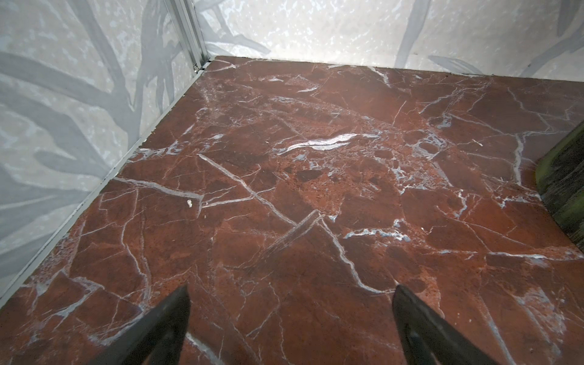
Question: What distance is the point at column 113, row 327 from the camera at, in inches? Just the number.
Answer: 5.6

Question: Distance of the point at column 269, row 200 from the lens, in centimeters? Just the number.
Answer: 20.0

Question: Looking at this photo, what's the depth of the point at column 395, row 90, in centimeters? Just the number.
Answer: 30.3

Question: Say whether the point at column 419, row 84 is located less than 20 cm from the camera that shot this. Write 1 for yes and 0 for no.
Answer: 0

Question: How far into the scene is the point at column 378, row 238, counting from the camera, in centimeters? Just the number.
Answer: 17.5

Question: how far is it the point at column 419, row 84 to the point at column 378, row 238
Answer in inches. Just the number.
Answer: 10.2

